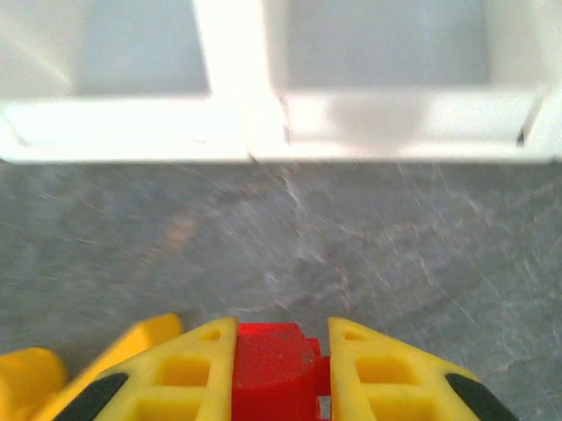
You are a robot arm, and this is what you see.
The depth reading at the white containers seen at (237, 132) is fourteen centimetres.
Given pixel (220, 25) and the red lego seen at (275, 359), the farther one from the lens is pixel (220, 25).
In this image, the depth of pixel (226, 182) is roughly eighteen centimetres.
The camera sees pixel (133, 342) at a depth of thirteen centimetres.
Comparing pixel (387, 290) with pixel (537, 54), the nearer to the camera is pixel (537, 54).
